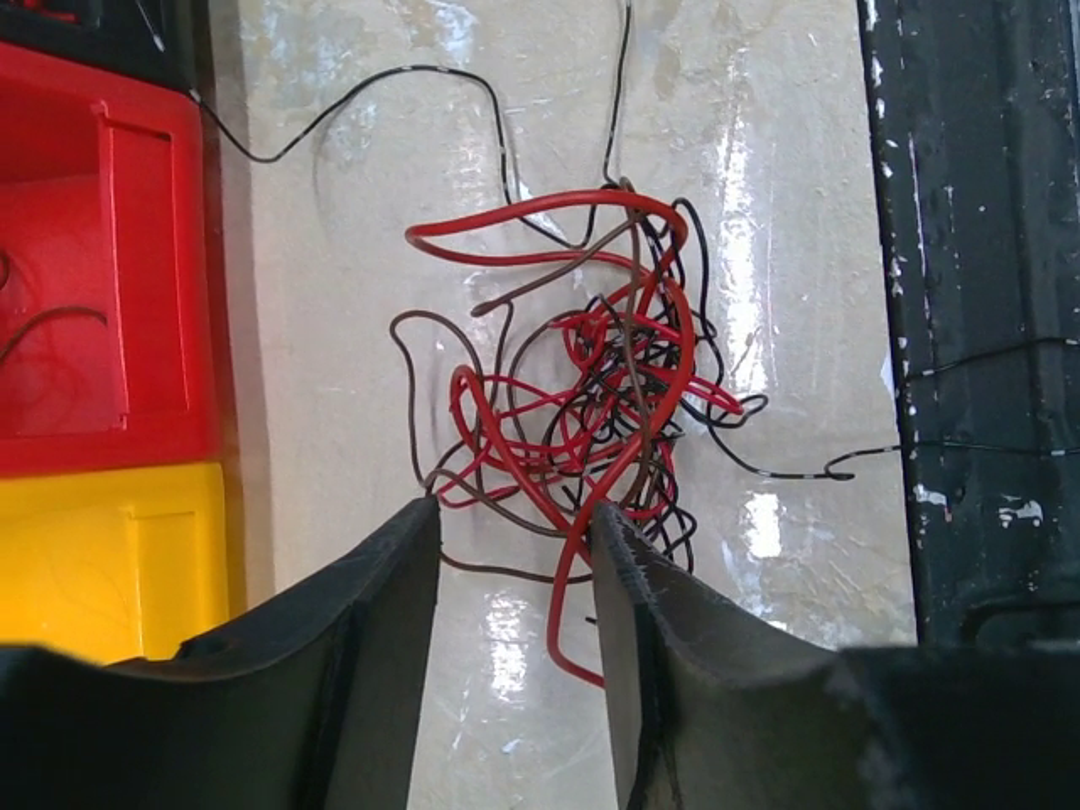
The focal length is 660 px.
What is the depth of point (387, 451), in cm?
23.8
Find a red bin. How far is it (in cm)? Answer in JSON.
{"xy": [103, 167], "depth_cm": 20.0}
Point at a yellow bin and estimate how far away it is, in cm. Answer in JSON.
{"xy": [107, 591], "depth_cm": 24.6}
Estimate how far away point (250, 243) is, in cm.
24.3
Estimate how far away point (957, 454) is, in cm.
21.7
